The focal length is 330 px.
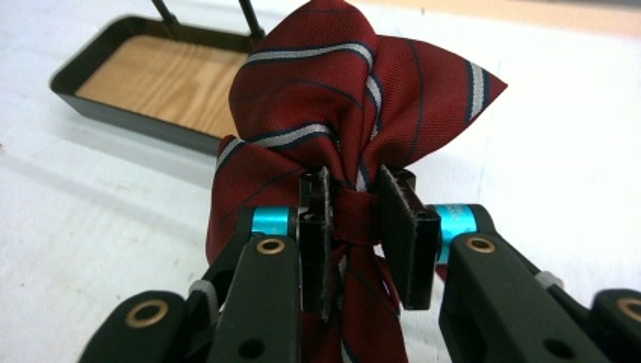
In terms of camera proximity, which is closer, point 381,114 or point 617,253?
point 381,114

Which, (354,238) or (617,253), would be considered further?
(617,253)

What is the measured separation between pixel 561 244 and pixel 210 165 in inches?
8.86

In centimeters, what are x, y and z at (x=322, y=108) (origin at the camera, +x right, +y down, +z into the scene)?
(0.1, -2.3, 10.3)

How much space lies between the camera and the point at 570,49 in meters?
0.252

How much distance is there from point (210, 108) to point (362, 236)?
196mm

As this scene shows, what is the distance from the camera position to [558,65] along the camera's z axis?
245 mm

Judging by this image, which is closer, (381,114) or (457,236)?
(457,236)

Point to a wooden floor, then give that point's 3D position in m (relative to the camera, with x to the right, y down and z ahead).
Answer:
[144,71], at (-0.153, -0.095, 0.284)

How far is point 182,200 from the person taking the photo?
22.5 centimetres

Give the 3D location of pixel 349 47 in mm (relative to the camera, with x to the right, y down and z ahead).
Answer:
(9, -42, 104)

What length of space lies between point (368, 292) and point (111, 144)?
25.0 centimetres

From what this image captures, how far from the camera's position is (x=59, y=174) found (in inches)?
9.83

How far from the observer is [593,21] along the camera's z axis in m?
0.269

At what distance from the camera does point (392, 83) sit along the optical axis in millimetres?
106

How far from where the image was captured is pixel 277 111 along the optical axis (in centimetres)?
10.5

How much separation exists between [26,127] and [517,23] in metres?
0.428

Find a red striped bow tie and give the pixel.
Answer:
(333,99)

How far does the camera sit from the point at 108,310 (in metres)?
0.193
